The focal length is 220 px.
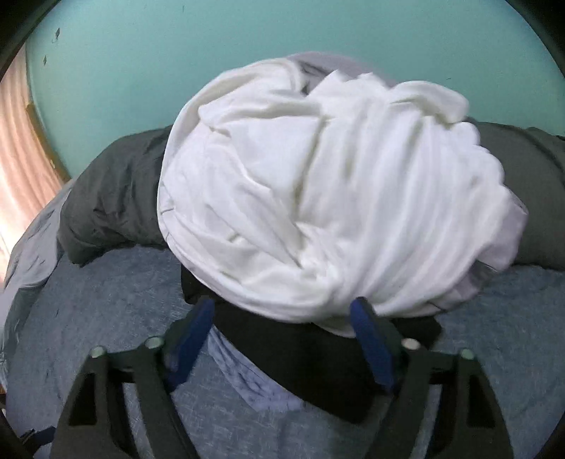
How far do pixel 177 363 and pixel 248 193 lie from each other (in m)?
0.103

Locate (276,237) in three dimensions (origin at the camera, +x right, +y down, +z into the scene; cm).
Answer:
(-0.4, -0.3, 13.3)

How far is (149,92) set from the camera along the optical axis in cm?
51.2

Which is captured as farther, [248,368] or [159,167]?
[159,167]

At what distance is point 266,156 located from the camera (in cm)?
13.0

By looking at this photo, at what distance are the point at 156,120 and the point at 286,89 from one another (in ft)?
2.317

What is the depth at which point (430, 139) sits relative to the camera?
127 mm

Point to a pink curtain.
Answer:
[21, 148]

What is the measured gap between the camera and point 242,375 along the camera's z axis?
22.8cm

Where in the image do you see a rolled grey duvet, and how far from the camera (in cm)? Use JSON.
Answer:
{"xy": [117, 201], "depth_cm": 36.6}

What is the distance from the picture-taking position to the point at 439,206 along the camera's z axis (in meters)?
0.126

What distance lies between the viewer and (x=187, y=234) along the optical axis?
15.6 cm

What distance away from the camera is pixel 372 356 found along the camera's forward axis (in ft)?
0.249

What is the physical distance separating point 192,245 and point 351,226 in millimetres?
114

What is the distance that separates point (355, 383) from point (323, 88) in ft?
0.956

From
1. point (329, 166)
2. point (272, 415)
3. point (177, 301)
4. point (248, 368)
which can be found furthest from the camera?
point (177, 301)

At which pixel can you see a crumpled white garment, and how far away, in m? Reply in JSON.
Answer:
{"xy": [328, 197], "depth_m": 0.125}

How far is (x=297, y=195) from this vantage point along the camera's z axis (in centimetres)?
12.9

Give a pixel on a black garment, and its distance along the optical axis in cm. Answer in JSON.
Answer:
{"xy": [317, 357], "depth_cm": 21.8}

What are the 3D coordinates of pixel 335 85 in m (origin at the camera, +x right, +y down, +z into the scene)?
(0.044, -0.129, 0.142)

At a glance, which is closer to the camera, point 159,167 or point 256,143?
point 256,143
